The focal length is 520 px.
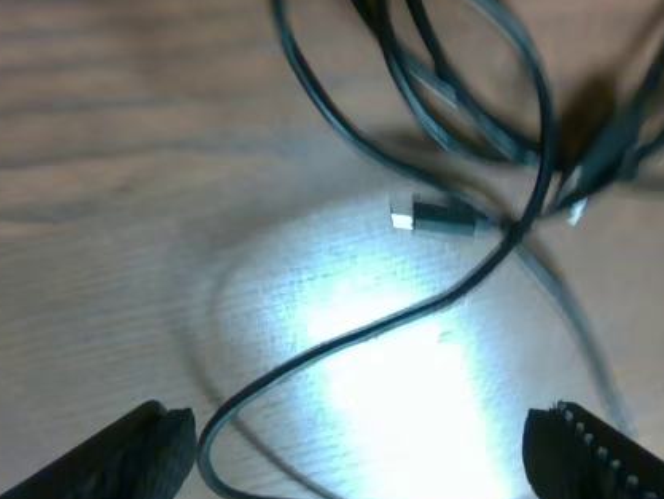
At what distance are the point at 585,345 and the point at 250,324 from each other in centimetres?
14.6

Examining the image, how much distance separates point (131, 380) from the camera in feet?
0.691

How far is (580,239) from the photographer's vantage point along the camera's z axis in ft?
0.671

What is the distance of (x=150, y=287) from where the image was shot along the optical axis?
19.7 cm

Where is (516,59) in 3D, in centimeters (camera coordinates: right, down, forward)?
(6.5, -6.7, 17.8)

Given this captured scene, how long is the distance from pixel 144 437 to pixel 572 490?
0.233 feet

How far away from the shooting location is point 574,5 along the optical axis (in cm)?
17.3

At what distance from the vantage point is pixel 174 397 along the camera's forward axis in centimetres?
21.5

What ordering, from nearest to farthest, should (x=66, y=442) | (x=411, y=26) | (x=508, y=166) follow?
(x=411, y=26)
(x=508, y=166)
(x=66, y=442)

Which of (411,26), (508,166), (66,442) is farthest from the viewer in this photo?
(66,442)

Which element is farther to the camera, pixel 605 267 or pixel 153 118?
pixel 605 267

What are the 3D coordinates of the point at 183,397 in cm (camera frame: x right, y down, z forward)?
(-6.0, 6.1, 21.5)

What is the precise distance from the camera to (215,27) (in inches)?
6.60

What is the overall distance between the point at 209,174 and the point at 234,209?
1.5 cm

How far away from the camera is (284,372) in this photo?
215 mm

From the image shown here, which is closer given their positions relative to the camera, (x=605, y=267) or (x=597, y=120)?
(x=597, y=120)

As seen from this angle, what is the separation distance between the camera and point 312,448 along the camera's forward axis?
23.1cm

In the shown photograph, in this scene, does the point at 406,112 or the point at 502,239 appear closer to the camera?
the point at 406,112

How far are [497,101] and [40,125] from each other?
0.510ft

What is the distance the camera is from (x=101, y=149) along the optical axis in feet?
0.584

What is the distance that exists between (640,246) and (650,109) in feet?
0.185

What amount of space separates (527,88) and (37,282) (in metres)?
0.191

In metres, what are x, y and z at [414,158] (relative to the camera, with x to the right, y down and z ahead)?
(0.030, -0.033, 0.188)
